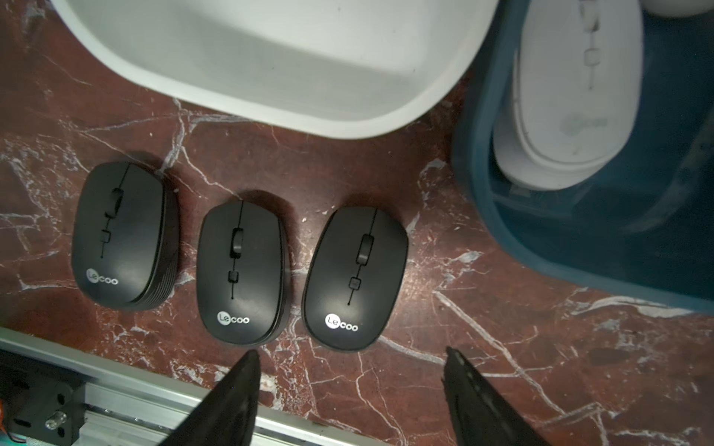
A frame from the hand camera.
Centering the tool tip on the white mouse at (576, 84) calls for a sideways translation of 10 cm to the right.
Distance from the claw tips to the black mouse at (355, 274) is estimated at 6 cm.
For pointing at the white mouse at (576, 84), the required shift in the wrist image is up.
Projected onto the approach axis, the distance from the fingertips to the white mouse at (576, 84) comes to 7 cm.
